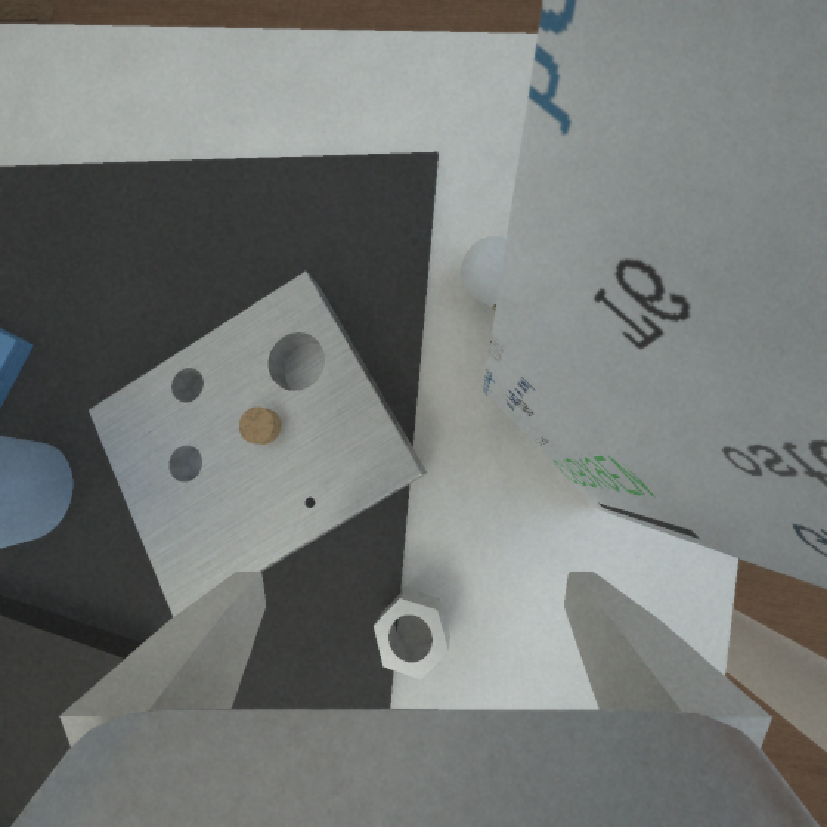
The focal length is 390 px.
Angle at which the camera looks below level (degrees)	79
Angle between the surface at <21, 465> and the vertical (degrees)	7
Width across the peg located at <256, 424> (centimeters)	1.5
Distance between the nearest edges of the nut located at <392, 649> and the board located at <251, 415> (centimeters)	3.6
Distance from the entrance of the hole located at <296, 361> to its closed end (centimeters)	1.5
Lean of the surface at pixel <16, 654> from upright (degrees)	90
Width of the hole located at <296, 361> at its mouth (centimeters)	2.5
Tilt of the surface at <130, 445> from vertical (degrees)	90
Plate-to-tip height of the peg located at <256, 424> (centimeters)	0.6
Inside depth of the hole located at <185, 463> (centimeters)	1.2
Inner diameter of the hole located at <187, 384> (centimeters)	1.5
